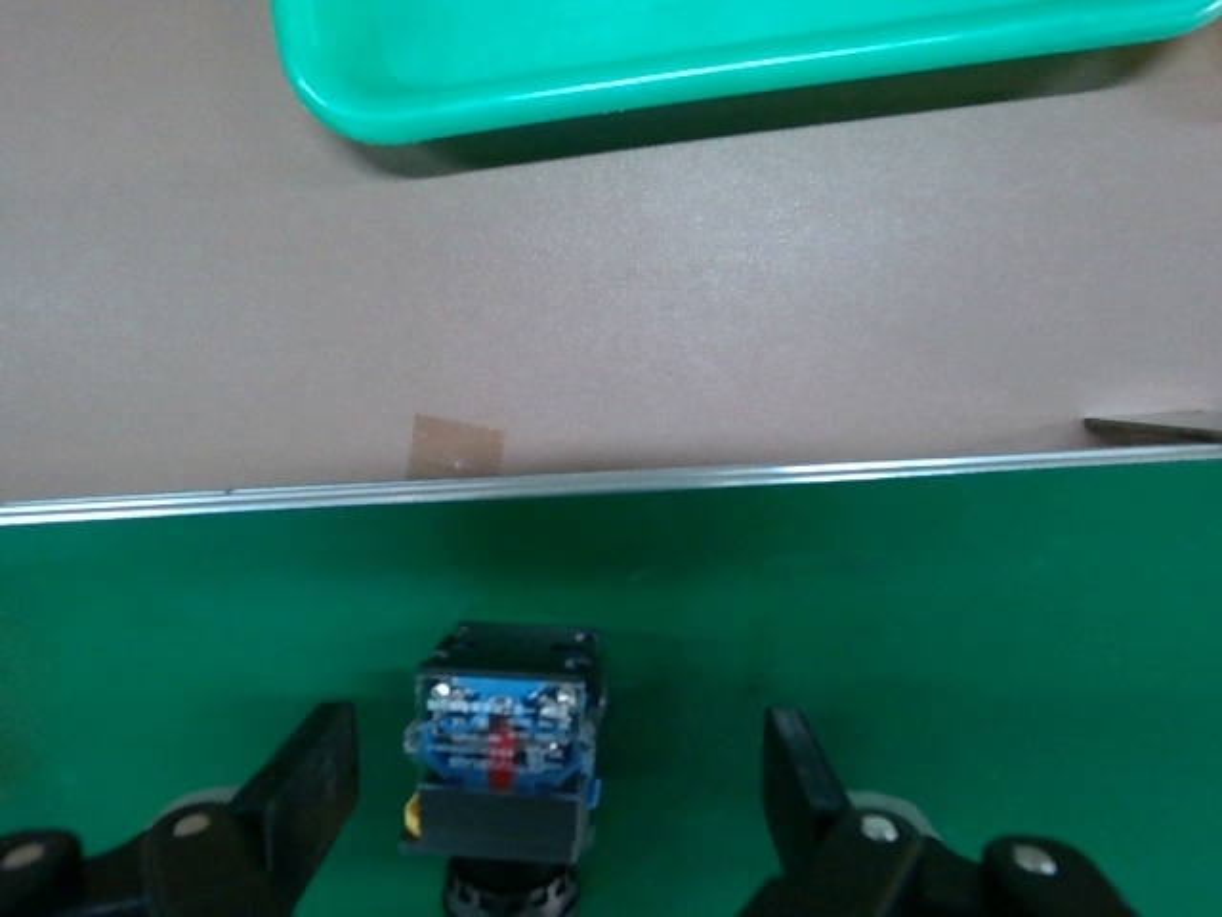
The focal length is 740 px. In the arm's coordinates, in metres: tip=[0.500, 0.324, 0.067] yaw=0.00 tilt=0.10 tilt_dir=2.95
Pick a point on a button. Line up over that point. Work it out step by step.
Button: pixel (501, 744)
Going straight down, the gripper lands at: (567, 730)
Offset right in the image: about -0.009 m
Offset up in the image: about 0.008 m
Image right, in the arm's axes = (cos(yaw), sin(yaw)) = (cos(0.00), sin(0.00)) = (1.000, 0.000)
Image up, in the arm's axes = (-sin(yaw), cos(yaw)) = (0.000, 1.000)
Move = offset right * image right + offset up * image up = -0.009 * (1.000, 0.000) + 0.008 * (0.000, 1.000) = (-0.009, 0.008) m
Goal = tip + move = (0.500, 0.324) + (-0.009, 0.008) = (0.491, 0.332) m
Distance to move = sqrt((-0.009)^2 + 0.008^2) = 0.012 m
Lined up already (within 0.02 m)? 0.012 < 0.02, so yes
